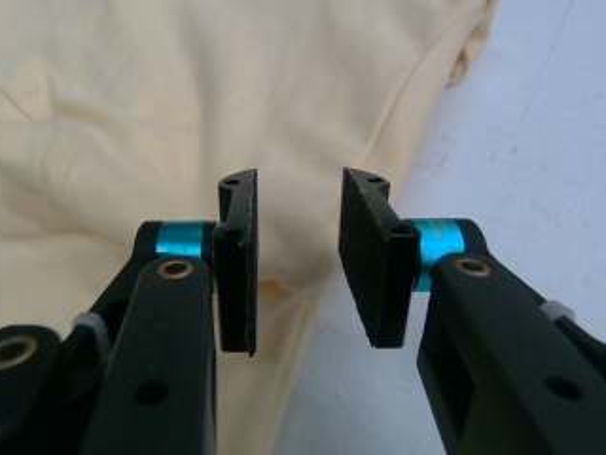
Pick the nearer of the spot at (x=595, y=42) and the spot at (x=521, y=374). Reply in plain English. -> Going with the spot at (x=521, y=374).
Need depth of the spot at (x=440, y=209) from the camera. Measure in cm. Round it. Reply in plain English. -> 16 cm, roughly.
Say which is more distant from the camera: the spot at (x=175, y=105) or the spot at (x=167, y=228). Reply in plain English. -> The spot at (x=175, y=105), I'd say.
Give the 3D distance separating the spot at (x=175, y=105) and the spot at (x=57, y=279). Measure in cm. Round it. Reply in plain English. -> I get 8 cm.
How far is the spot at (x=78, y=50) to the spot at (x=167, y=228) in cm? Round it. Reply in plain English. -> That's roughly 15 cm.
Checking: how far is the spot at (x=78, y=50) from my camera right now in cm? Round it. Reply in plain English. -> The camera is 18 cm from the spot at (x=78, y=50).
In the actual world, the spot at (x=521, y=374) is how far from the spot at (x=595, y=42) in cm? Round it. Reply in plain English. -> They're about 22 cm apart.
